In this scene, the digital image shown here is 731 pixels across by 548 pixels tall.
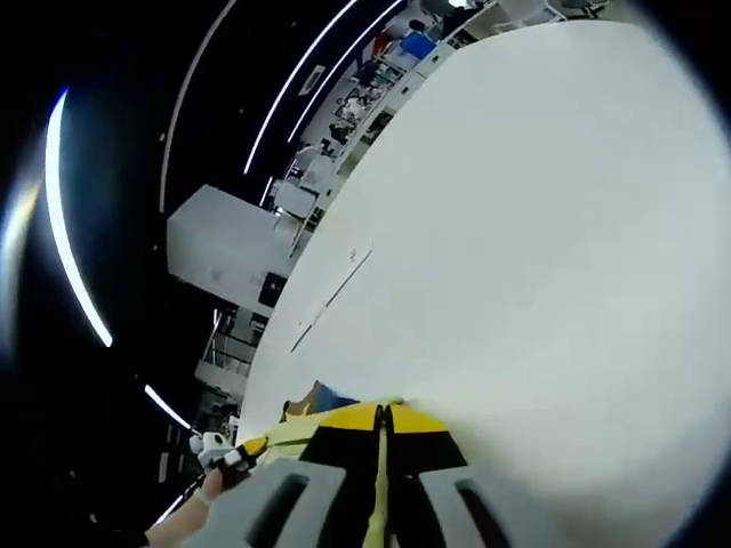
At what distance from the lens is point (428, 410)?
112mm

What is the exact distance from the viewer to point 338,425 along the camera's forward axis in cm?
8.7

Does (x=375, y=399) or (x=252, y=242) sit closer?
(x=375, y=399)

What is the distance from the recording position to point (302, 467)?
5.5 cm

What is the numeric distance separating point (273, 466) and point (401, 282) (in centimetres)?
15.8

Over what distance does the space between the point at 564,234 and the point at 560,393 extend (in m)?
0.067

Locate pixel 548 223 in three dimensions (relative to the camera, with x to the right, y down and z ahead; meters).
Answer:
(0.080, -0.033, 0.090)

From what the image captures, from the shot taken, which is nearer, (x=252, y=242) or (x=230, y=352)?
(x=252, y=242)

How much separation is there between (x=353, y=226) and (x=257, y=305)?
3.027 m

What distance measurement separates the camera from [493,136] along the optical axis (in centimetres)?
15.0

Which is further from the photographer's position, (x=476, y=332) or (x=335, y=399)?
(x=335, y=399)

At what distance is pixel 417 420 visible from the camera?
0.299ft

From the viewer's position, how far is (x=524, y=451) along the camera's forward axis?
0.202 feet

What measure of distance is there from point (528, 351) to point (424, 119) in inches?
16.30

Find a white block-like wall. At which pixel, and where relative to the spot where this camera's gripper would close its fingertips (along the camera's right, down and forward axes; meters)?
(223,246), offset (-1.899, -0.614, 2.296)

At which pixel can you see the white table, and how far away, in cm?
[548, 227], 9.0 cm

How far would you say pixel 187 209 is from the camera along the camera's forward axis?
2252 millimetres

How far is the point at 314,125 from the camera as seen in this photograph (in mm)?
4668

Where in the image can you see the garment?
[294,435]

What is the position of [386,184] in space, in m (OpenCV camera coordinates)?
(0.010, -0.166, 0.344)
